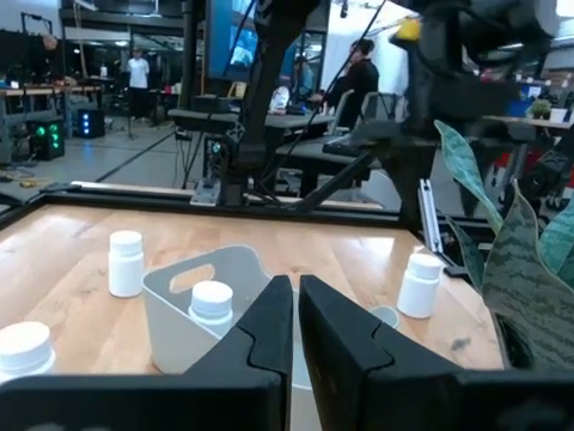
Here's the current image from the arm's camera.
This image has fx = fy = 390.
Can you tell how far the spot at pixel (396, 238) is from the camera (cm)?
77.6 centimeters
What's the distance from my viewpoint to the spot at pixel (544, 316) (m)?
0.178 meters
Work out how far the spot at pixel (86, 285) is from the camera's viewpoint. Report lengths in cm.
46.4 centimeters
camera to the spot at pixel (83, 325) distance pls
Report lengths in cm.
38.7 centimeters
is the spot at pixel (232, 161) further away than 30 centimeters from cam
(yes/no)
Yes
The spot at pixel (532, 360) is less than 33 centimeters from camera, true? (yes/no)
Yes
